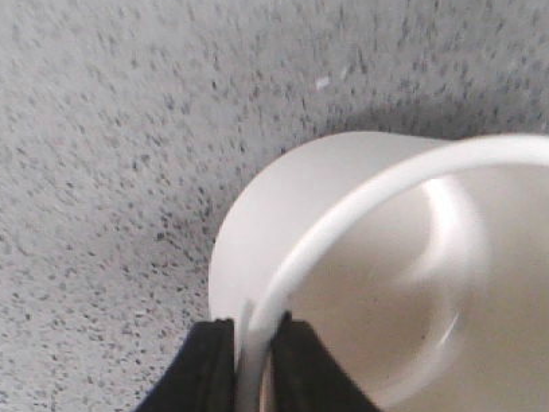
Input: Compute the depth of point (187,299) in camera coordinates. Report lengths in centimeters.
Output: I'd say 24.5 cm.
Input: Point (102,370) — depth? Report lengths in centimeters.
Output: Around 25.0 cm.
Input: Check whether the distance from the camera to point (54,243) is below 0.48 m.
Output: Yep.
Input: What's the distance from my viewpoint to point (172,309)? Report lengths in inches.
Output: 9.7 in, roughly.
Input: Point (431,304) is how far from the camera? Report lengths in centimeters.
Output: Depth: 21.3 cm.
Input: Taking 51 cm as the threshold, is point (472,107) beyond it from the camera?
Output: Nope.
